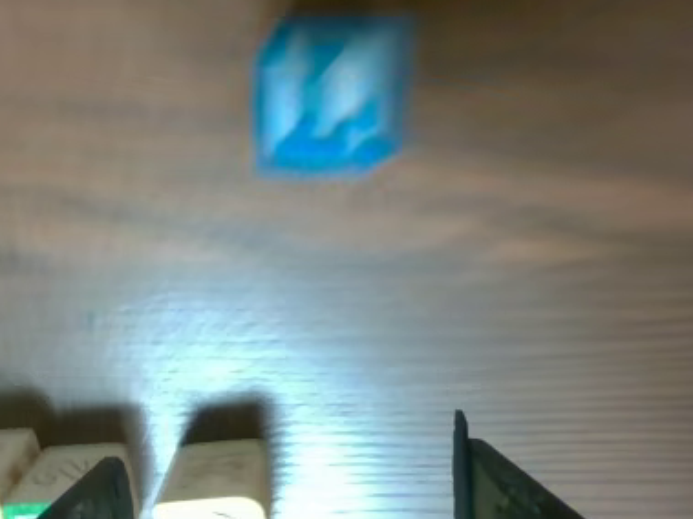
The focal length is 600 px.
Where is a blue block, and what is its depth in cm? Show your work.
Location: (335, 59)
Endpoints: (333, 17), (333, 178)
Size in pixels = 178 − 17 = 161 px
True size ≈ 3.5 cm
Depth = focal length × true size ÷ size in pixels = 600 × 3.5 ÷ 161 = 13.0 cm
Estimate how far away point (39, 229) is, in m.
0.18
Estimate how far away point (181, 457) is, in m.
0.19
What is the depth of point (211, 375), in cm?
18.8
